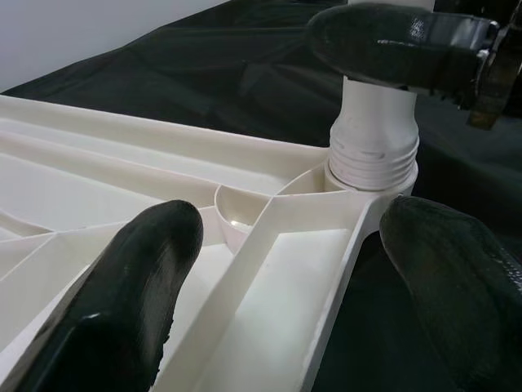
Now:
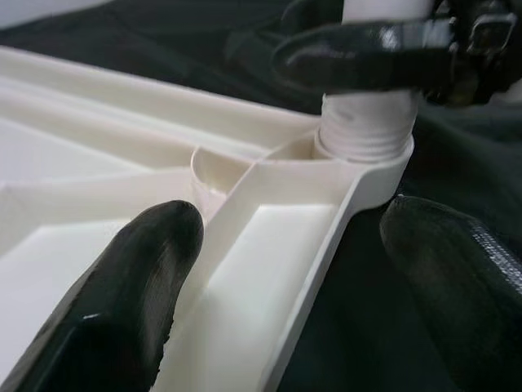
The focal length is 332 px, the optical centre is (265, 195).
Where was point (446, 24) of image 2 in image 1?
moved
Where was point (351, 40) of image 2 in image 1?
moved
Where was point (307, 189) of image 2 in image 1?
[322, 216]
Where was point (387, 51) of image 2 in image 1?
moved
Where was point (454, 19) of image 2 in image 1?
moved
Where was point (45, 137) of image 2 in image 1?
[83, 178]
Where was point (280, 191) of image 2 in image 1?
[297, 219]
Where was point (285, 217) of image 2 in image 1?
[303, 243]
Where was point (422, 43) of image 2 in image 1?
moved
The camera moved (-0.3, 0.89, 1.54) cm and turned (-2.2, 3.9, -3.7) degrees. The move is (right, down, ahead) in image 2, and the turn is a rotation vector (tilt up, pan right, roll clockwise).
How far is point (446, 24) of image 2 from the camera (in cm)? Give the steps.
In image 1: it moved, so can't triangulate
Depth ~ 11.1 cm
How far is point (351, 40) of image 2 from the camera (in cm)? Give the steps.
In image 1: it moved, so can't triangulate
Depth ~ 11.2 cm
